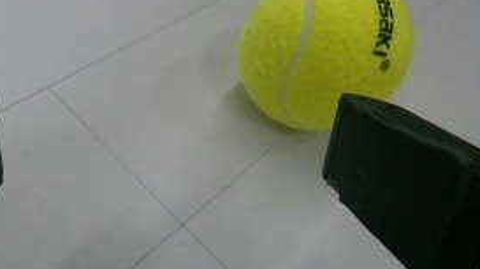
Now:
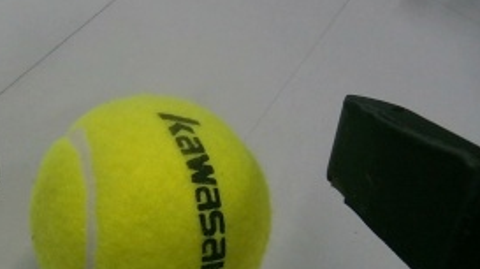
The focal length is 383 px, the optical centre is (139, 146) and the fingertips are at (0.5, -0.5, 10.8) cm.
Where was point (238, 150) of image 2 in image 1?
[404, 9]
